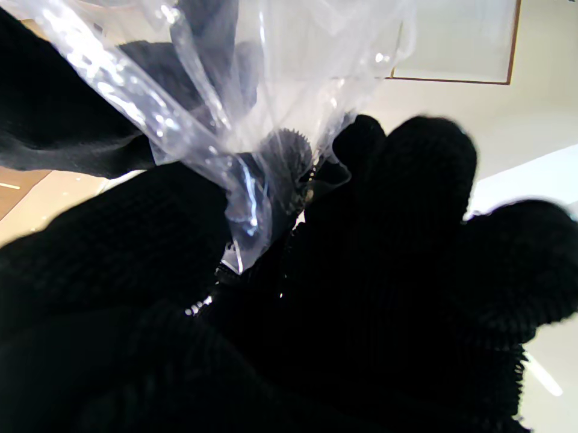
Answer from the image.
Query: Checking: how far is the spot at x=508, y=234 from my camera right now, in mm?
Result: I'd say 59 mm.
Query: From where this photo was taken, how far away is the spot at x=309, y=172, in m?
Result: About 0.114 m from the camera.
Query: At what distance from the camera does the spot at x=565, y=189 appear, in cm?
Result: I'd estimate 30.2 cm.
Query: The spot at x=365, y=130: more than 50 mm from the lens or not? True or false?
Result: true
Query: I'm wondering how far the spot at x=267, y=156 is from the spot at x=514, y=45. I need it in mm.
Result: Approximately 370 mm.
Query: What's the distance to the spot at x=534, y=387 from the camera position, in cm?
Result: I'd estimate 27.7 cm.
